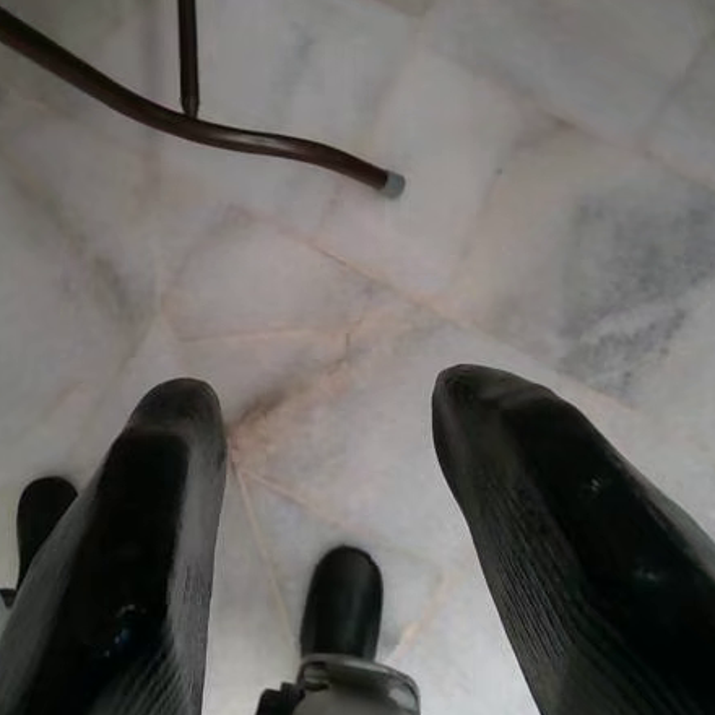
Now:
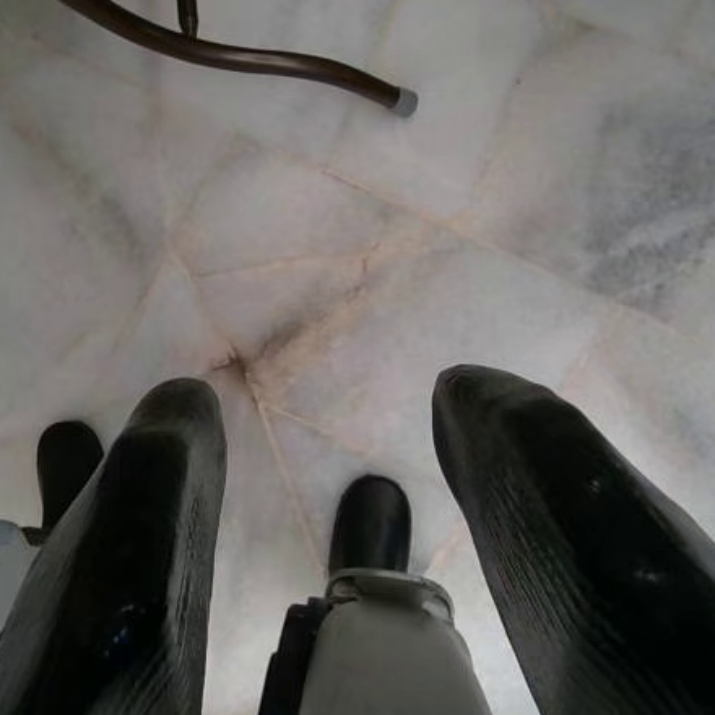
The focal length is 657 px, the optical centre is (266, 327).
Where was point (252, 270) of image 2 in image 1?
[238, 337]
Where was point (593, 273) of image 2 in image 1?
[566, 358]
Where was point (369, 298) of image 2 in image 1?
[351, 370]
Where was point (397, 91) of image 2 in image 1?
[385, 174]
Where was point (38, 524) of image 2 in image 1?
[14, 584]
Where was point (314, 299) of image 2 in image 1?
[297, 369]
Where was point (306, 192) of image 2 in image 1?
[294, 264]
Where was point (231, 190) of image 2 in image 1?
[222, 259]
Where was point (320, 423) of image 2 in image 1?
[298, 492]
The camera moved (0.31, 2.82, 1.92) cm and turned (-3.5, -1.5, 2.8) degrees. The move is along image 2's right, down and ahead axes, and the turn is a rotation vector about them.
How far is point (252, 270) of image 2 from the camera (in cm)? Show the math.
Match in image 1: (238, 337)
Lens distortion: small
With the camera's turn undone = (238, 337) rotated by (3.5, 1.5, -2.8) degrees = (255, 298)
Disparity in y = 298 − 270 = 28 px
Pixels from centre = 298 − 327 = -29 px
Depth = (focal length × move down − pixels from centre × move ahead) ÷ disparity = (657 × 2.82 − (-29) × 1.92) ÷ 28 = (1852.74 − (-55.68)) ÷ 28 = 1908.42 ÷ 28 = 68.2 cm
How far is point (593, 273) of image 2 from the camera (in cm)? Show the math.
Match in image 1: (566, 358)
Lens distortion: small
With the camera's turn undone = (566, 358) rotated by (3.5, 1.5, -2.8) degrees = (587, 303)
Disparity in y = 303 − 273 = 30 px
Pixels from centre = 303 − 327 = -24 px
Depth = (focal length × move down − pixels from centre × move ahead) ÷ disparity = (657 × 2.82 − (-24) × 1.92) ÷ 30 = (1852.74 − (-46.08)) ÷ 30 = 1898.82 ÷ 30 = 63.3 cm
